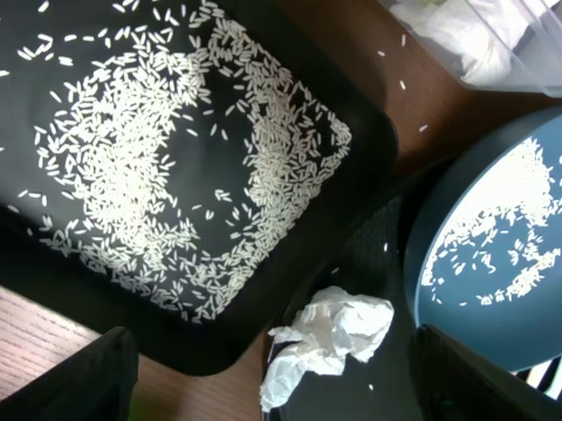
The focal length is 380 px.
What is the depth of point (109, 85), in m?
0.20
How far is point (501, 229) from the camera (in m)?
0.28
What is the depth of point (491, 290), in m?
0.31
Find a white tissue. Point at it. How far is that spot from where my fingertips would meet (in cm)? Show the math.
Where the fingertips would meet: pixel (269, 346), depth ≈ 9.5 cm
White tissue: pixel (340, 326), depth ≈ 24.8 cm
Ahead = object depth - fingertip depth = 24.8 - 9.5 = 15.3 cm
Right of the fingertips ≈ 4.4 cm
Down from the fingertips ≈ 4.1 cm
Straight-line distance = √(ahead² + right² + down²) = √(15.3² + 4.4² + 4.1²) = 16.4 cm
